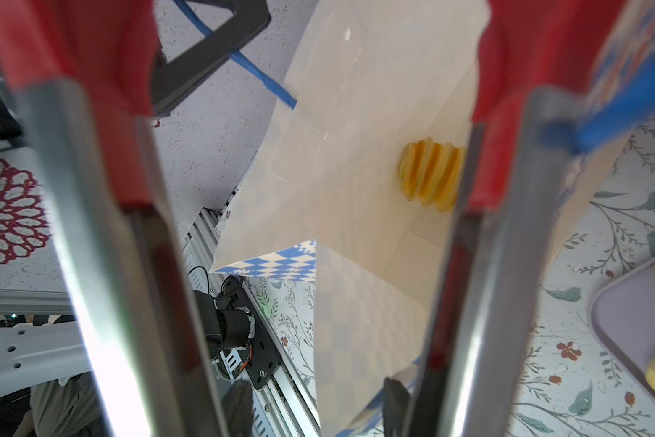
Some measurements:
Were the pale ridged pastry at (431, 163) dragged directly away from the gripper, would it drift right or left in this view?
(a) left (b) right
b
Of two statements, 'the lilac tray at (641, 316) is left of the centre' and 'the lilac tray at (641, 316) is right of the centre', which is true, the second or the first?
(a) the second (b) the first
a
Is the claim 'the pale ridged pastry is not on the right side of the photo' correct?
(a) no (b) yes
a
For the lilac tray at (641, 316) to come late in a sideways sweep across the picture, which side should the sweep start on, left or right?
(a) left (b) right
a
